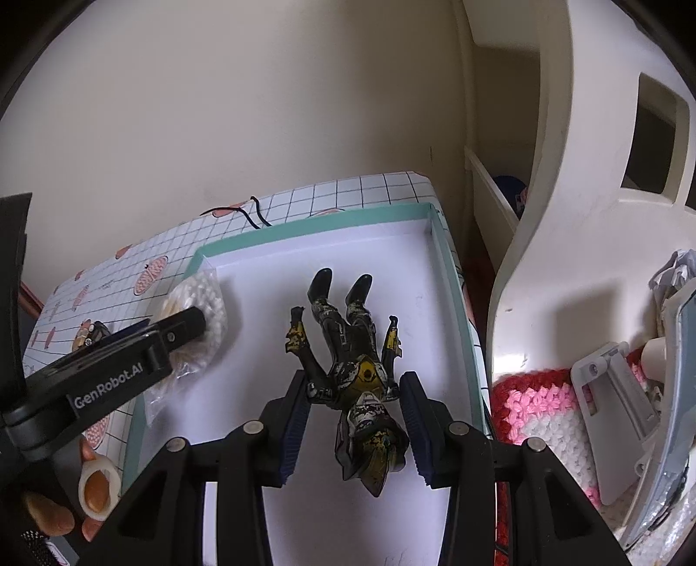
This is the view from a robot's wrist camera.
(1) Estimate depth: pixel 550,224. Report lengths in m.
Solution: 0.085
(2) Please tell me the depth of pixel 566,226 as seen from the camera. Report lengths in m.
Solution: 0.085
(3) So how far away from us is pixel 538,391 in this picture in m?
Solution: 0.135
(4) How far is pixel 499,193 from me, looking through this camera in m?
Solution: 0.224
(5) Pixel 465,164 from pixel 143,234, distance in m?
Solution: 0.663
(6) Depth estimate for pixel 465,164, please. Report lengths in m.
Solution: 0.335
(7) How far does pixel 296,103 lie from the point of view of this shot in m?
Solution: 0.285
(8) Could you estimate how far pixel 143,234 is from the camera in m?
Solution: 0.458
